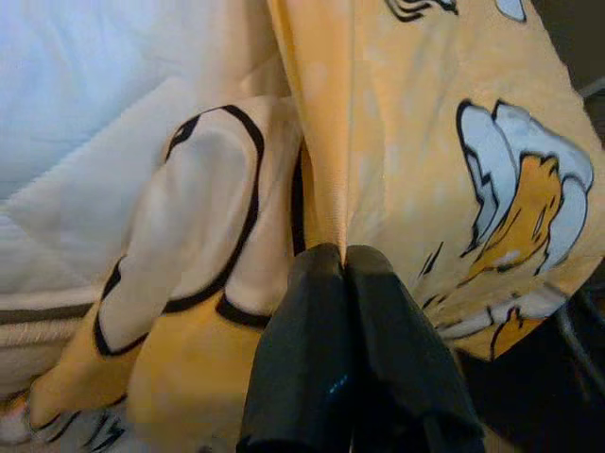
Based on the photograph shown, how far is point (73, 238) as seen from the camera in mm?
162

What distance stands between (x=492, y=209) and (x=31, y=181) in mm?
280

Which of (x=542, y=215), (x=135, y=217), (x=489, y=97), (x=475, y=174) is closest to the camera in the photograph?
(x=135, y=217)

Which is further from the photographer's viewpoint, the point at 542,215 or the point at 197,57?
the point at 542,215

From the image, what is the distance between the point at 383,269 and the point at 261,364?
0.03 metres

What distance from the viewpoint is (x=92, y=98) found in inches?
6.07

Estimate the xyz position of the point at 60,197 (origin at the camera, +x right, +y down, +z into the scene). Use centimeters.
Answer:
(-9.9, -1.3, 15.4)

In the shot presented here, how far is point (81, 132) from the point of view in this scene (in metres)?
0.15

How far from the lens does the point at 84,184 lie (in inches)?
6.17

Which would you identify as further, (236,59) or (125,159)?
(236,59)

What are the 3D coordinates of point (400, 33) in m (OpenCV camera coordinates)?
(0.048, -0.103, 0.200)

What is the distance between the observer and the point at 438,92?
0.22 m

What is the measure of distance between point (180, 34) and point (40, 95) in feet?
0.22

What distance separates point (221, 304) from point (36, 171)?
0.09 m

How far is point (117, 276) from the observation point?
0.17 metres

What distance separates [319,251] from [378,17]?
15.2cm

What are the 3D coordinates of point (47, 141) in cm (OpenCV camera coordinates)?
(-10.0, -3.5, 14.7)

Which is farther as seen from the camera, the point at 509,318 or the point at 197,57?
the point at 509,318

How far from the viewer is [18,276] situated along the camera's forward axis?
0.16m

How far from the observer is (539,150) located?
0.34 metres

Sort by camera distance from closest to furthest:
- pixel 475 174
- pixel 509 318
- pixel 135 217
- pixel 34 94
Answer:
pixel 34 94, pixel 135 217, pixel 475 174, pixel 509 318

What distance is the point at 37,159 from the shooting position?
146 mm

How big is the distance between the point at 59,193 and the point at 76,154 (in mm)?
17
